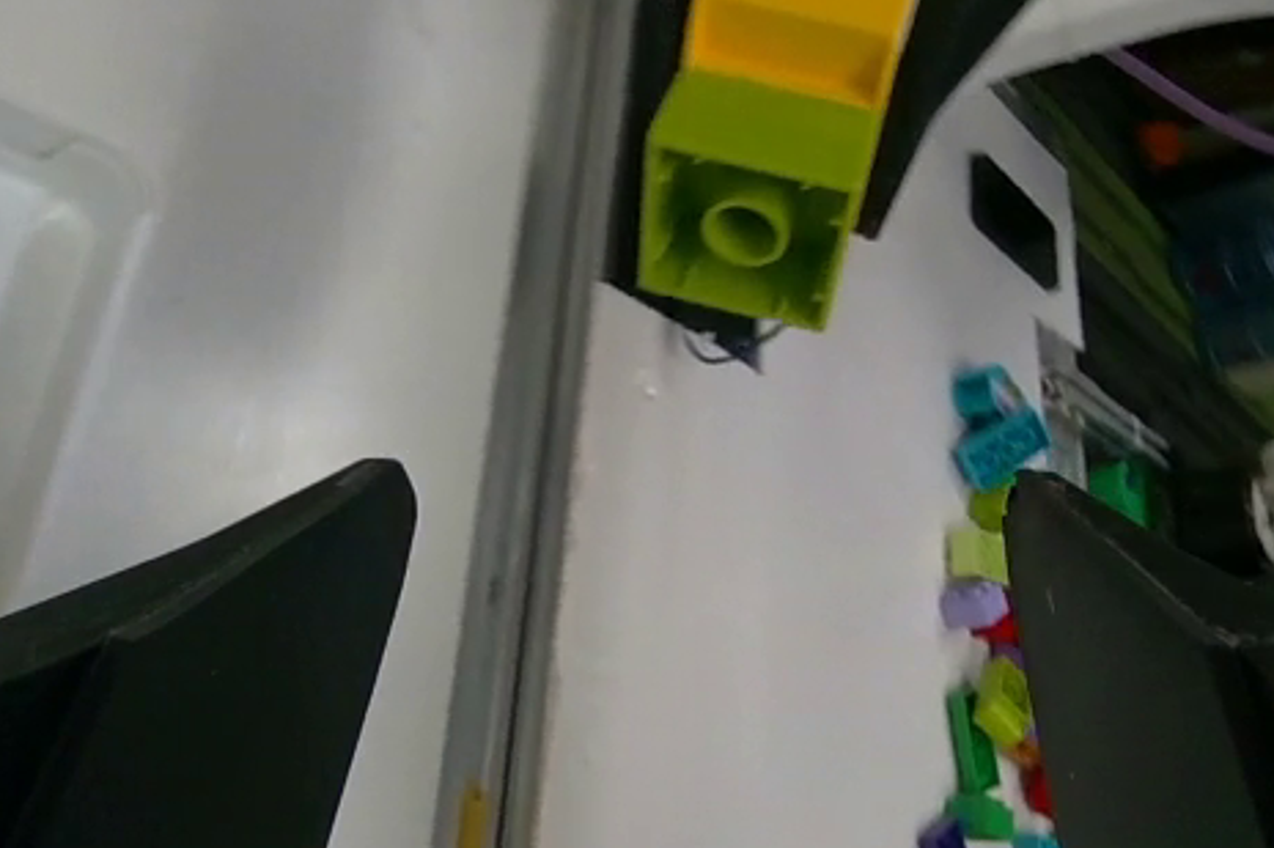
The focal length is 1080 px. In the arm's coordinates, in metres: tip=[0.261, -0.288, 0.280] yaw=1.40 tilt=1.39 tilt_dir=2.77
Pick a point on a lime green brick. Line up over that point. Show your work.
Lime green brick: pixel (759, 168)
Spot straight below the gripper: (43, 670)
Gap right in the image: about -0.006 m, ignoring height (the point only appears right of the landing spot because of the viewpoint)
Gap up in the image: about 0.044 m
Image right, in the arm's axes = (cos(yaw), sin(yaw)) = (cos(1.40), sin(1.40)) = (0.170, 0.985)
Image up, in the arm's axes = (-sin(yaw), cos(yaw)) = (-0.985, 0.170)
Move = gap right * image right + gap up * image up = -0.006 * (0.170, 0.985) + 0.044 * (-0.985, 0.170) = (-0.044, 0.002) m
Goal = tip + move = (0.261, -0.288) + (-0.044, 0.002) = (0.217, -0.286) m
Length of the move = sqrt((-0.044)^2 + 0.002^2) = 0.044 m
Lined up before the move (within 0.02 m)? 0.044 >= 0.02, so no
